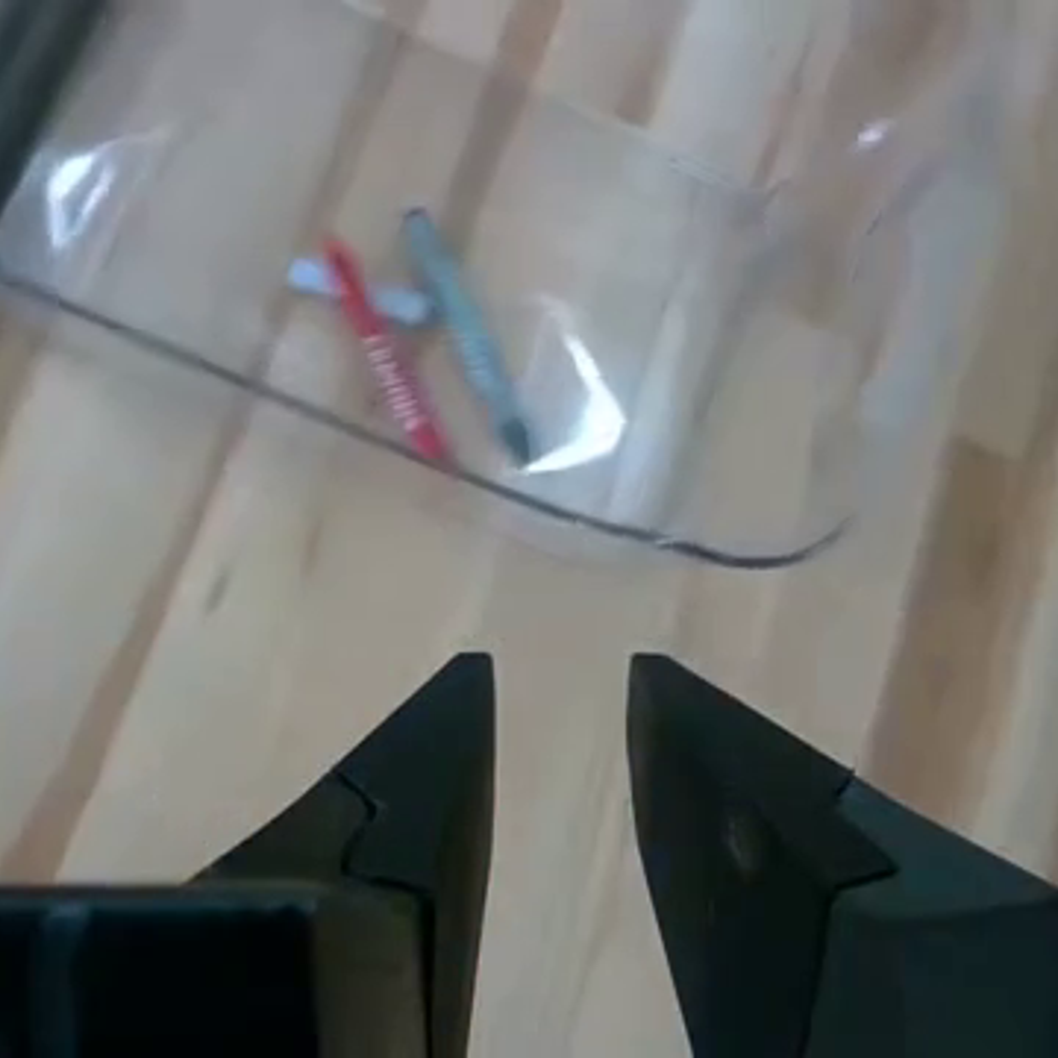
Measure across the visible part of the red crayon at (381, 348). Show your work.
Physical size ≈ 7.9 cm
Edges: (327, 240), (436, 459)
Size in pixels = √((436 - 327)² + (459 - 240)²) = 245 px
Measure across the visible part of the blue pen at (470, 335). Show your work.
Physical size ≈ 9.0 cm
Edges: (413, 209), (528, 461)
Size in pixels = √((528 - 413)² + (461 - 209)²) = 277 px
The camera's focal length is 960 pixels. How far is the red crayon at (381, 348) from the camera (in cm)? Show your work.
Distance = focal length × physical size / size in pixels = 960 × 7.9 / 245 = 31.0 cm
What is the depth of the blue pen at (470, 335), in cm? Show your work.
Distance = focal length × physical size / size in pixels = 960 × 9.0 / 277 = 31.2 cm
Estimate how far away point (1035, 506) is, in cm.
33.0
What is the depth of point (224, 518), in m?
0.289
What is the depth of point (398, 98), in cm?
31.8
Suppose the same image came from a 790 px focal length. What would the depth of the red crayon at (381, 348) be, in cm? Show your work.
Distance = focal length × physical size / size in pixels = 790 × 7.9 / 245 = 25.5 cm
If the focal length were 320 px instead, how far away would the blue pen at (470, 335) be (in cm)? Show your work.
Distance = focal length × physical size / size in pixels = 320 × 9.0 / 277 = 10.4 cm
